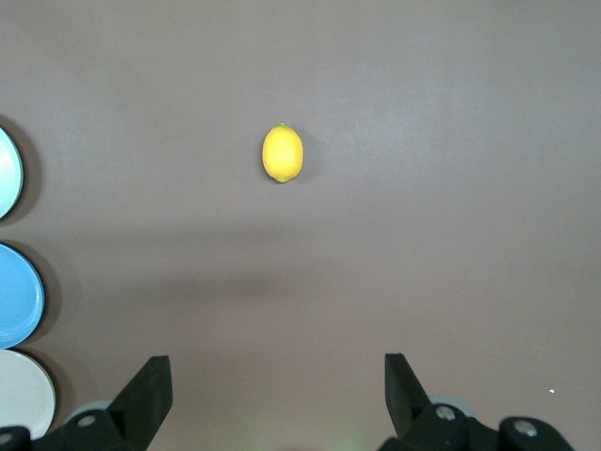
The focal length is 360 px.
1. In the wrist-mounted camera's picture, how far above or below the tool's aim does the lemon appear?
Up 136 millimeters.
2. How far forward until the jaws are level with the lemon?
395 millimeters.
